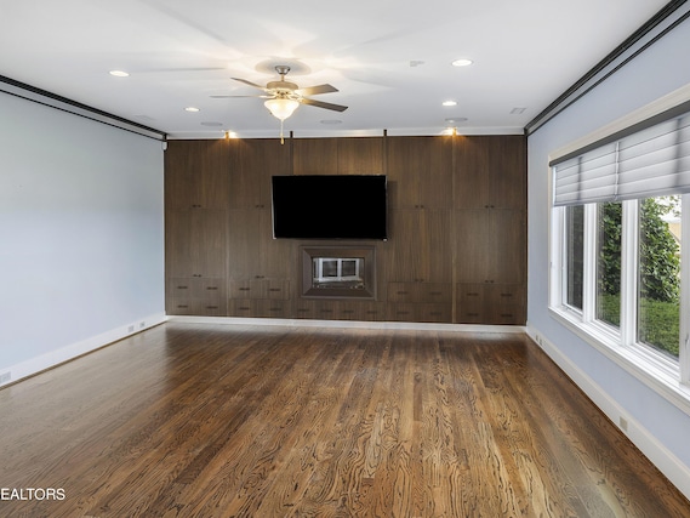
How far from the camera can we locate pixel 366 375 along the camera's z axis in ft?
15.8

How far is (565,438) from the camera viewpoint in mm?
3351

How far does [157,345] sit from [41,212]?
6.42ft

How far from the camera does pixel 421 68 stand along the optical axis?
4173mm

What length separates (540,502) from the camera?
8.40 feet

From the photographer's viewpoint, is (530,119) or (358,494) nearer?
(358,494)

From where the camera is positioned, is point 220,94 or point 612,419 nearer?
point 612,419

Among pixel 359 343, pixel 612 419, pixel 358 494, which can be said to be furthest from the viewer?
pixel 359 343

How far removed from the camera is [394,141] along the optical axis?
6.88m

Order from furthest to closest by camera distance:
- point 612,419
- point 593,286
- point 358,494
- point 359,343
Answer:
1. point 359,343
2. point 593,286
3. point 612,419
4. point 358,494

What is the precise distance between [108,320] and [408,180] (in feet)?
13.6

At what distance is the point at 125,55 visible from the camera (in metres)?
3.84

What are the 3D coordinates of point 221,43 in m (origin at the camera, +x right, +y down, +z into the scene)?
(-0.87, -1.52, 3.61)

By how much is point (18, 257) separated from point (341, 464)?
141 inches

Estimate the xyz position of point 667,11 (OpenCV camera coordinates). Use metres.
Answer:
(1.81, -1.39, 2.88)

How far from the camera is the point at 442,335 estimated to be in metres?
6.61

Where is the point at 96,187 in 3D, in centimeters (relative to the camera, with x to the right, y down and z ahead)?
(-279, -80, 576)

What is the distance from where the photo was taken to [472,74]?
4.36m

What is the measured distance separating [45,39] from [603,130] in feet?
13.2

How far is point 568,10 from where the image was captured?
3.02 m

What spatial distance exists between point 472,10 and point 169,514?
10.4ft

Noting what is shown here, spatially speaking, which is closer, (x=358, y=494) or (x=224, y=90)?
(x=358, y=494)

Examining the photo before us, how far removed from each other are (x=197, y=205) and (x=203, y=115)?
1.61 meters
